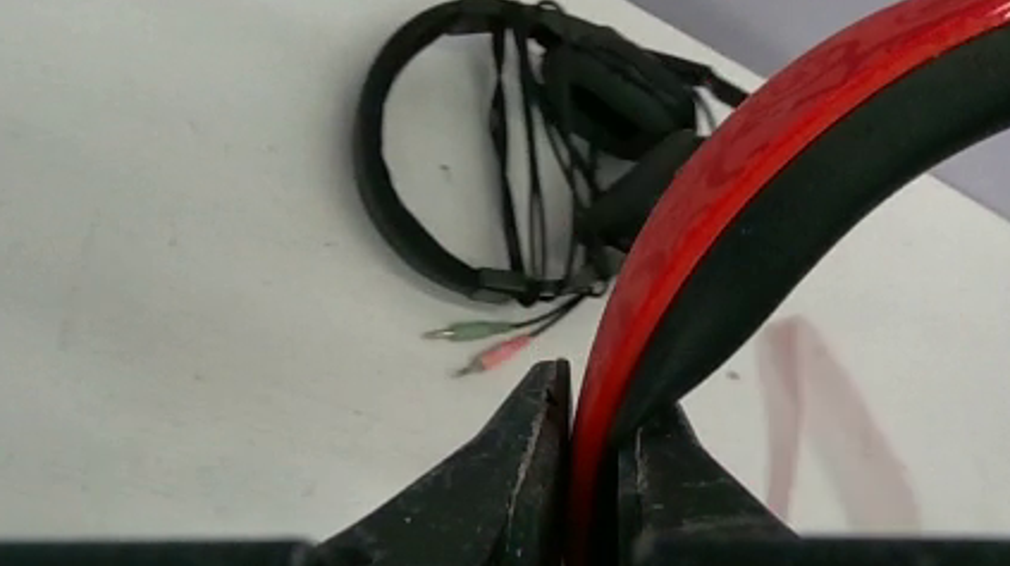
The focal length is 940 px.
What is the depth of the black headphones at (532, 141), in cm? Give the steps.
Actual size ≈ 16.1 cm
Edge pixels: (470, 296), (583, 19)
Apparent size = √((583 - 470)² + (296 - 19)²) = 299 px
Depth = focal length × actual size / apparent size = 940 × 16.1 / 299 = 50.6 cm
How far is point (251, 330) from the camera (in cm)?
42.9
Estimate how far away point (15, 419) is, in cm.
37.1
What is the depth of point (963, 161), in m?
0.70
